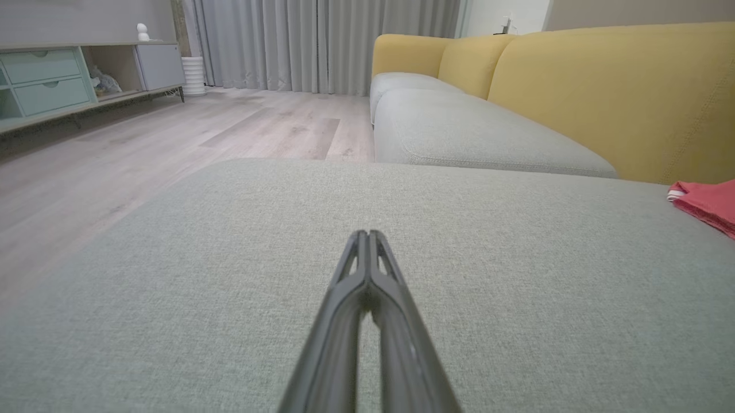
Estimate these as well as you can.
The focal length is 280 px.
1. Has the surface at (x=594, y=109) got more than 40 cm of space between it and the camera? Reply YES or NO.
YES
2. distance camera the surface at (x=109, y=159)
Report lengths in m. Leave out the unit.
1.325
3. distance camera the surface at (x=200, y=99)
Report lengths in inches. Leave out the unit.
105.5
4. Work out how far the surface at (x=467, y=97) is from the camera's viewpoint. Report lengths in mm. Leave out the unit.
1314
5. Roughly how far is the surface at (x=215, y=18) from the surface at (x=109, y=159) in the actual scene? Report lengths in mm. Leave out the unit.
2686
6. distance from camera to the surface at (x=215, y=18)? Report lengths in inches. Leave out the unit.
121.1
